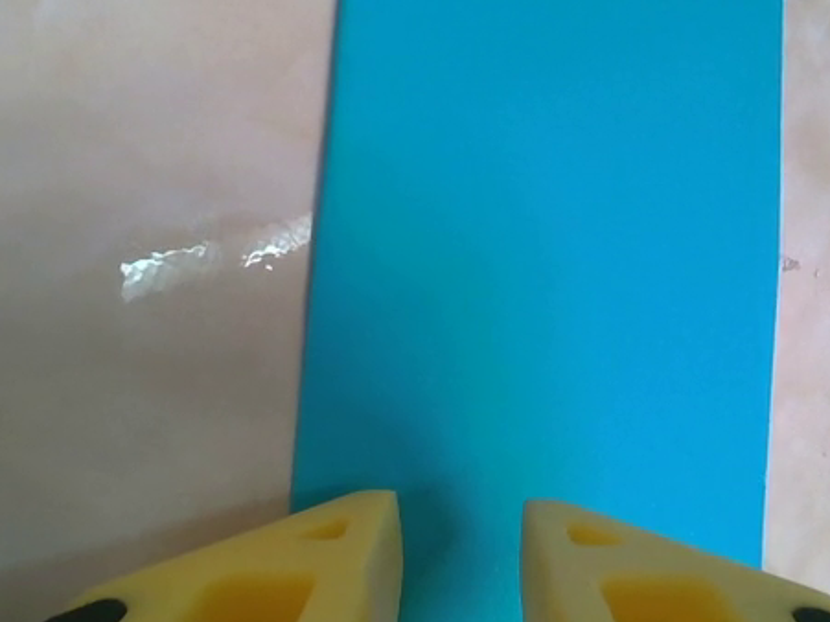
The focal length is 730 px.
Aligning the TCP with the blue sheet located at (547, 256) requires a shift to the right.
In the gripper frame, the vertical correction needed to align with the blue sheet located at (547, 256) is 1.0 inches up.
